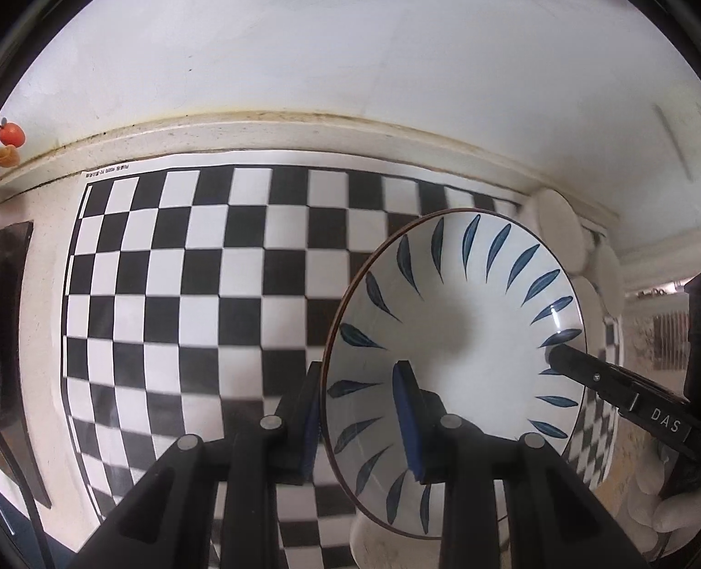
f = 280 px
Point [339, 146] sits 11.0 in from the camera.
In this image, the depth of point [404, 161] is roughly 12.0 in.
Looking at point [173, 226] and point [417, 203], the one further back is point [417, 203].
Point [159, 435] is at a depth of 7.4 in.
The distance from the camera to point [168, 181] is 9.4 in.
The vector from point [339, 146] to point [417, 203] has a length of 4.2 in.
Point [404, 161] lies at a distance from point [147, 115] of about 11.8 in.
